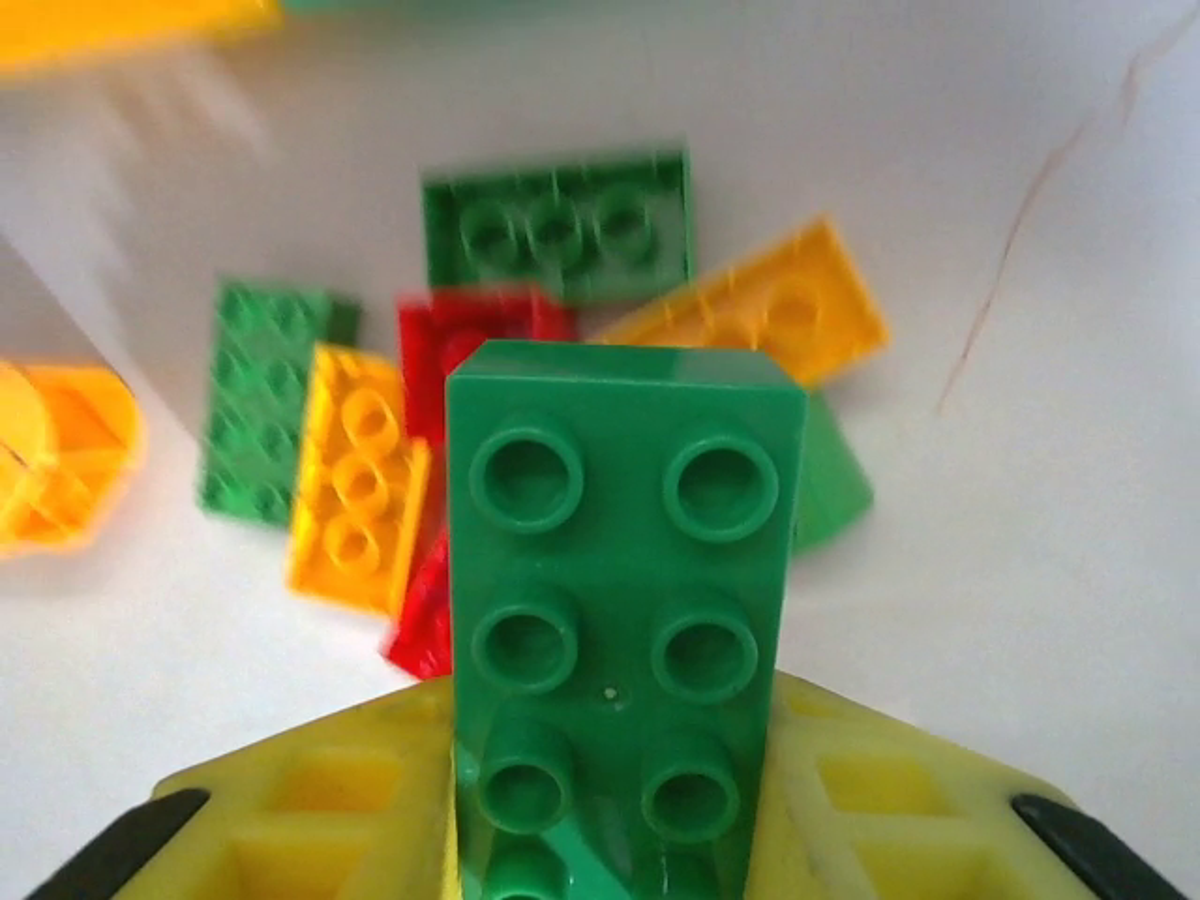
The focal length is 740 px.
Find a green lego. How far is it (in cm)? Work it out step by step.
Position in the image: (627, 477)
Opposite edges: (454, 620), (779, 620)
Apparent span = 779 - 454 = 325 px
Real span ~ 3.2 cm
Distance from the camera = focal length * real span / apparent span = 740 * 3.2 / 325 = 7.3 cm
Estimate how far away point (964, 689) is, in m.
0.183
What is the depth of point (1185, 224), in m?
0.166
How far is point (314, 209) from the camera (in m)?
0.206
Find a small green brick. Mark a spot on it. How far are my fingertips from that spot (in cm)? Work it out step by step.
Where the fingertips would meet: pixel (607, 713), depth ~ 9.4 cm
Small green brick: pixel (272, 327), depth ~ 18.8 cm
Forward = object depth - fingertip depth = 18.8 - 9.4 = 9.4 cm
Right of the fingertips ~ -8.4 cm
Down from the fingertips ~ -6.5 cm
Total distance = sqrt(forward**2 + right**2 + down**2) = sqrt(9.4**2 + (-8.4)**2 + (-6.5)**2) = 14.2 cm
